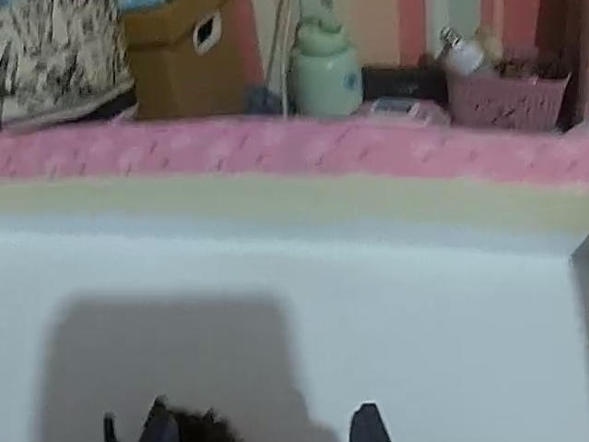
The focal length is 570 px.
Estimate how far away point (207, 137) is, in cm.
31.4
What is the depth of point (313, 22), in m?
0.852
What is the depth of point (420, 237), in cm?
22.9
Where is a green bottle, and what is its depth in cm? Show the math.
Location: (323, 73)
Edges: (289, 67), (360, 67)
Size in the image = 360 - 289 = 71 px
True size ~ 11.4 cm
Depth = focal length * true size / size in the image = 570 * 11.4 / 71 = 91.5 cm
